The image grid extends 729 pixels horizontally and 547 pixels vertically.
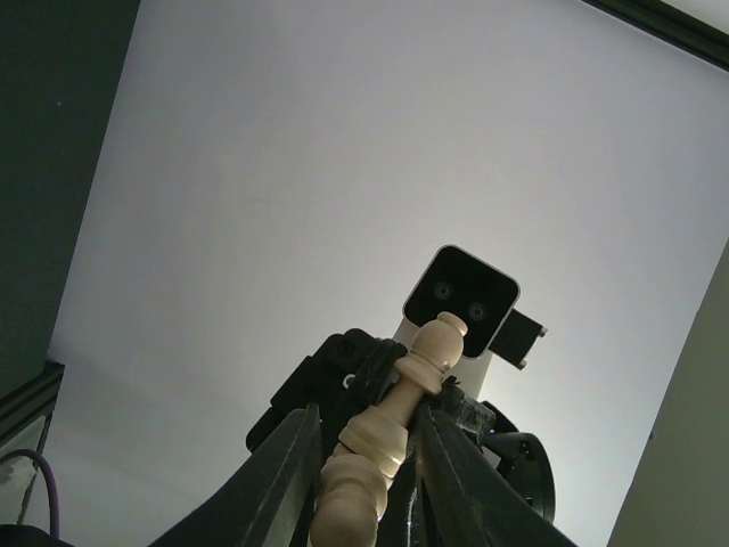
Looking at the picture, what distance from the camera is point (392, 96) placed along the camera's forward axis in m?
0.62

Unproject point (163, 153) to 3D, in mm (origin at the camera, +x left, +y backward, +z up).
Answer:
(266, -582, 162)

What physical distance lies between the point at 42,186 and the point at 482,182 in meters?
0.53

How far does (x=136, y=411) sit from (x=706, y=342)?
94.6 cm

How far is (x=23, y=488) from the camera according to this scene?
581mm

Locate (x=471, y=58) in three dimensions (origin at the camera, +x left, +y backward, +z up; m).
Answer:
(-0.148, -0.625, 0.308)

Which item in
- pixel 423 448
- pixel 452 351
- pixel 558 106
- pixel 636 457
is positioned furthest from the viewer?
pixel 636 457

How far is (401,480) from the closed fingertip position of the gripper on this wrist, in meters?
0.03

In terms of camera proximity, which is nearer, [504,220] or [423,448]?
[423,448]

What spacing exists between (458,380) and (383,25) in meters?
0.56

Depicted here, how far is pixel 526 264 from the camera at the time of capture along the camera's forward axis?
2.211 feet

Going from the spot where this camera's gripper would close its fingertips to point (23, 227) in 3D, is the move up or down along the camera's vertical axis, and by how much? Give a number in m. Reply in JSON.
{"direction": "up", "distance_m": 0.079}

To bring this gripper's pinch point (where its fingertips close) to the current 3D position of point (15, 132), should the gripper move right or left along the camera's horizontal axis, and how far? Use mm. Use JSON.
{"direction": "left", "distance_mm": 289}

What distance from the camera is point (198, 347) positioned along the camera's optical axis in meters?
0.62

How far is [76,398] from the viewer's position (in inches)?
24.05

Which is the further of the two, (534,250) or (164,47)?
(534,250)

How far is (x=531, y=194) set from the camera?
0.66 m

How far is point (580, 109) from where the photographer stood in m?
0.65

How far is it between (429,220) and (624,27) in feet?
1.32

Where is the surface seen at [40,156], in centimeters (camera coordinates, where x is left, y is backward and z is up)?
(29.9, -40.5, 11.0)

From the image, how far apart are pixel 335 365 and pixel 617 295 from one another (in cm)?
65.8

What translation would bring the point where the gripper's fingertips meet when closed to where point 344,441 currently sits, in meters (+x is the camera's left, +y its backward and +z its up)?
(0.006, -0.009, -0.005)

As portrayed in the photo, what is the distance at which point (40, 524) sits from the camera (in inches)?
24.76

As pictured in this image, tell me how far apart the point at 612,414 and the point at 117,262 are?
79.0 cm

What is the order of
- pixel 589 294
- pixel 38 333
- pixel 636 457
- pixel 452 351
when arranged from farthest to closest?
pixel 636 457
pixel 589 294
pixel 38 333
pixel 452 351

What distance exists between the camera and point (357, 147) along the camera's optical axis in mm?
619
